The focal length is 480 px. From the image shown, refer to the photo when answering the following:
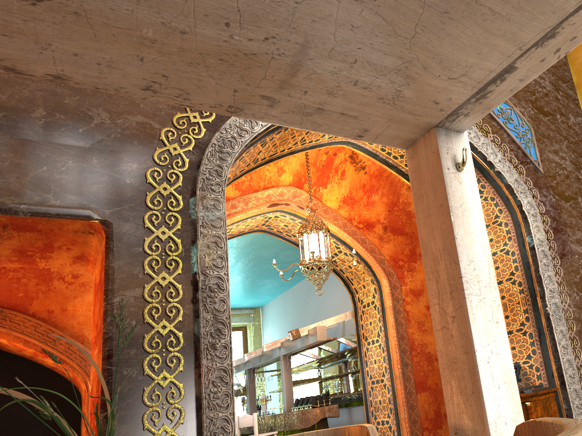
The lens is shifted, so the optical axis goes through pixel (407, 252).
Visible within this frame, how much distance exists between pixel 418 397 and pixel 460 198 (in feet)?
21.1

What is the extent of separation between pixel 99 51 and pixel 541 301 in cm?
506

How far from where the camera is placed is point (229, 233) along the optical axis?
25.7ft

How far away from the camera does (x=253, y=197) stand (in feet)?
24.2

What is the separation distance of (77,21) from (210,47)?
14.3 inches

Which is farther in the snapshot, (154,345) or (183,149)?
(183,149)

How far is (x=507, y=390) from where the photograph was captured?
81.1 inches

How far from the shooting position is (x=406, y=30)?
5.75ft

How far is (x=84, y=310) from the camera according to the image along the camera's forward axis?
5807 millimetres

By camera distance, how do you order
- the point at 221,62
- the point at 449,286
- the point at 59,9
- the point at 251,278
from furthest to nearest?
the point at 251,278 > the point at 449,286 > the point at 221,62 > the point at 59,9

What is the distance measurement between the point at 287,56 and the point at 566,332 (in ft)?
15.9

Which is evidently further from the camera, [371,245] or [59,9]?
[371,245]

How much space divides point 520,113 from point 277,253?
229 inches

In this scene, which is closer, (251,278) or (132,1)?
(132,1)

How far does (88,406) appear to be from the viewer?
218 inches

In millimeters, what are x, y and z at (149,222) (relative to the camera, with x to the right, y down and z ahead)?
(-1860, -219, 3476)

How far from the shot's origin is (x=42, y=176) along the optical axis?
3.19 m

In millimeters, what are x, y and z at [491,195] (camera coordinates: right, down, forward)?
(1055, -732, 6140)

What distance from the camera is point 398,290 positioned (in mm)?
8542

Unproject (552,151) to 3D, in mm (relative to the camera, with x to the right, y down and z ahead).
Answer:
(2031, -1430, 6861)

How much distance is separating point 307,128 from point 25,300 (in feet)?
17.2

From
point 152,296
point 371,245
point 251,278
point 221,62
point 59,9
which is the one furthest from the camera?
point 251,278

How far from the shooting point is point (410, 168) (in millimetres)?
2463
